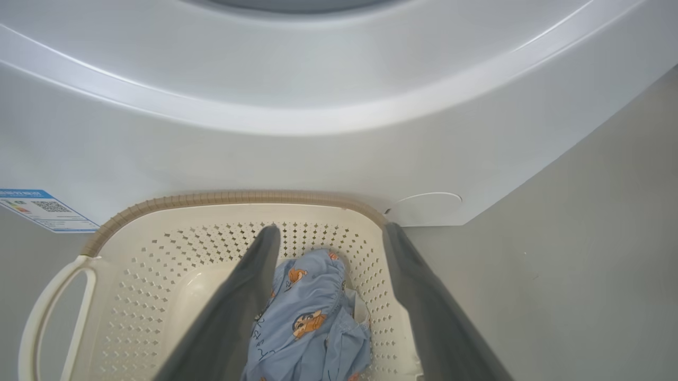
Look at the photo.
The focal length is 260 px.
Operator: does the clothes @ <313, 317> exceed 8.1 inches in distance from the camera
True or false?
Robot: true
Operator: Estimate the camera's range to the round filter cap @ <428, 198>. A rough figure will do. Spell it out.
Robot: thirteen inches
Operator: depth from camera for pixel <293, 234>
A rough figure will do. Spell it out.
Robot: thirteen inches
Operator: Roughly how far is the clothes @ <313, 317> from pixel <598, 273> in the actual scene? A rough figure will do. Spell it out.
Robot: twenty inches
